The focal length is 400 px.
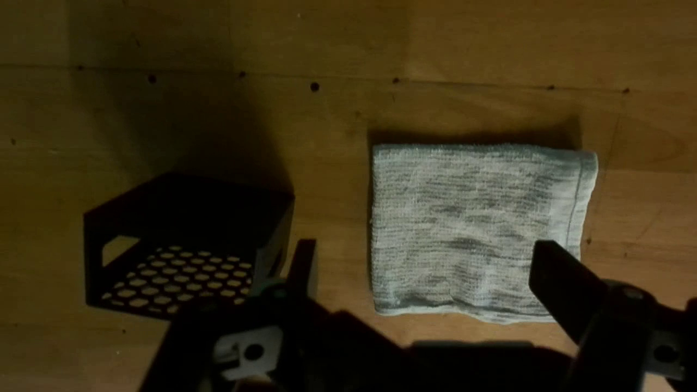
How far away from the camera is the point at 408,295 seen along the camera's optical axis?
0.44 metres

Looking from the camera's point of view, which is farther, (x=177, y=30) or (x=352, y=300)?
(x=352, y=300)

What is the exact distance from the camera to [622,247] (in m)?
0.42

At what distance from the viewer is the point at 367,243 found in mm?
434

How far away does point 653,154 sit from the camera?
389 millimetres

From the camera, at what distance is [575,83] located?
371mm

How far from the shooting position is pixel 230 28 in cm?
37.1

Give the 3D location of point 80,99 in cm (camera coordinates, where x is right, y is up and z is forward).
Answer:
(-26.8, 9.8, 39.8)

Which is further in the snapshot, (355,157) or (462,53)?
(355,157)

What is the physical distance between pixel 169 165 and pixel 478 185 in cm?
31.7

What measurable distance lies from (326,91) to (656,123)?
31.5 centimetres

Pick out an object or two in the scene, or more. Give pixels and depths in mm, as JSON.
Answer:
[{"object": "stitched hem", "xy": [578, 201], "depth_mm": 385}]

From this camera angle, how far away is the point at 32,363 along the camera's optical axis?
50.6 centimetres

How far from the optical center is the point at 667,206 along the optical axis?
15.96 inches

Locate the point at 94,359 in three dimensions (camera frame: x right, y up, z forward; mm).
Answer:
(-319, -202, 500)

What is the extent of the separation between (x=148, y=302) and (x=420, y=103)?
294 millimetres

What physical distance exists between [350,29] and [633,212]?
1.108ft

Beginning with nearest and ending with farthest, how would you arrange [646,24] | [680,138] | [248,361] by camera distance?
[248,361], [646,24], [680,138]
